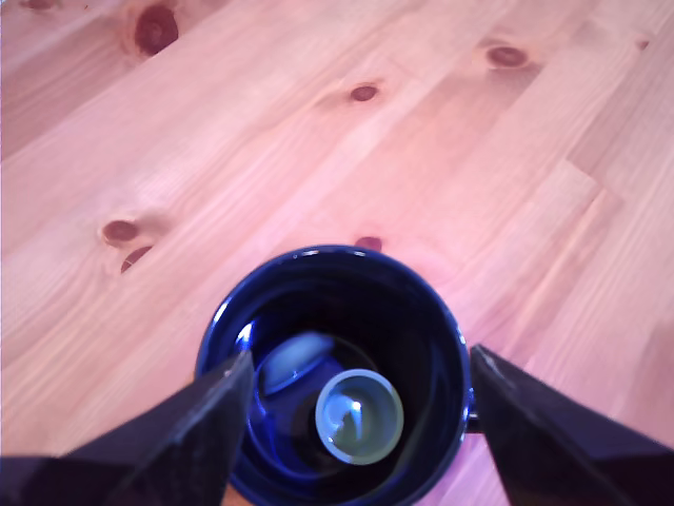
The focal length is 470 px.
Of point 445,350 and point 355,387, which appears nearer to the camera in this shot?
point 445,350

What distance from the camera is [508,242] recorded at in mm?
274

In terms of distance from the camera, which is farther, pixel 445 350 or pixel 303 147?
pixel 303 147

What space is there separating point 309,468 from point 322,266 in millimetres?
87

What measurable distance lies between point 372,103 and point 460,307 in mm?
139

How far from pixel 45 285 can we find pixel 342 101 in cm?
19.3

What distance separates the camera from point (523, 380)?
10.4 centimetres

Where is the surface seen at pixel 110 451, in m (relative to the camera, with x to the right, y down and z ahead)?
(-0.038, 0.032, 0.079)

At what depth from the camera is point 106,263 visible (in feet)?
0.79

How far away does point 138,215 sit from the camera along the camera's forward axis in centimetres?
25.2

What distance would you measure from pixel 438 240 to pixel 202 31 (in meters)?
0.20

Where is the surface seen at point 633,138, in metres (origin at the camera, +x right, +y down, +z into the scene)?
(0.194, -0.078, 0.316)

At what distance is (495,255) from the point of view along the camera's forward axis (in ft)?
0.89

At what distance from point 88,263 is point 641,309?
298 mm

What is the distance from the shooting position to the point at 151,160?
0.869ft

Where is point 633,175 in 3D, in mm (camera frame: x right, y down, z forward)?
(186, -52, 304)

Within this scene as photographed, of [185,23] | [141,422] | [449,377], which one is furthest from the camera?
[185,23]

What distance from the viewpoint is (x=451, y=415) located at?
0.14 m

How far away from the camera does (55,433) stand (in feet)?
0.69

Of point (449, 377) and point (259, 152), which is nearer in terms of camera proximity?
point (449, 377)

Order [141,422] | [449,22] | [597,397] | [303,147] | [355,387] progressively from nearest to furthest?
[141,422] < [355,387] < [597,397] < [303,147] < [449,22]

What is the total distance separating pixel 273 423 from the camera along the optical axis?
19.5cm

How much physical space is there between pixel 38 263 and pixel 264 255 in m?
0.11
